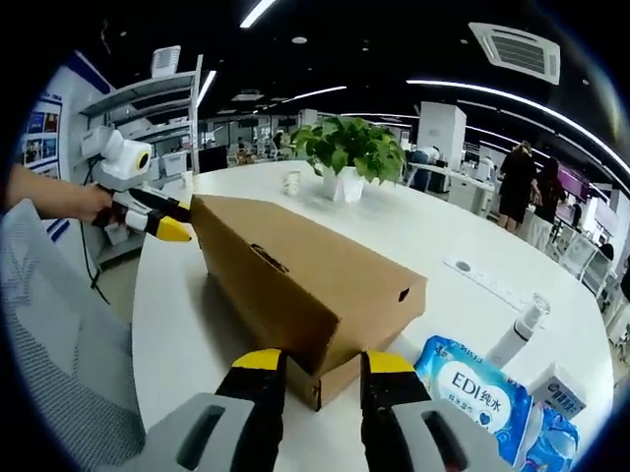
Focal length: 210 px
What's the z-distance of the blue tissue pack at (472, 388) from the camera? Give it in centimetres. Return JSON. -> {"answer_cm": 13.4}
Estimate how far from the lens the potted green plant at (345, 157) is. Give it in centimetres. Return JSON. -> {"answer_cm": 52.5}
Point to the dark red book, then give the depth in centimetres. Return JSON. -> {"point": null, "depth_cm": null}
